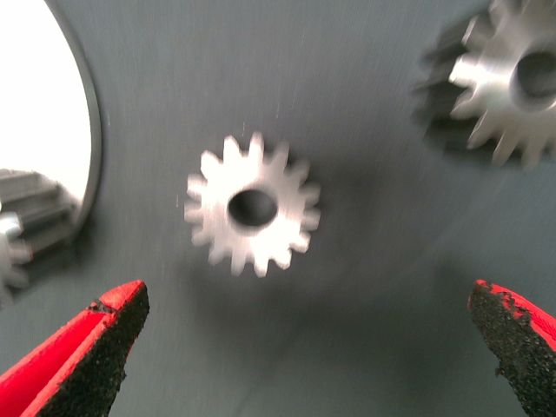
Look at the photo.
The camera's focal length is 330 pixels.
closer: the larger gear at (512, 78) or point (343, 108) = The larger gear at (512, 78)
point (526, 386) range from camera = 0.075 metres
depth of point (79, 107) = 0.107 metres
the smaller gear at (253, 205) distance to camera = 0.118 metres
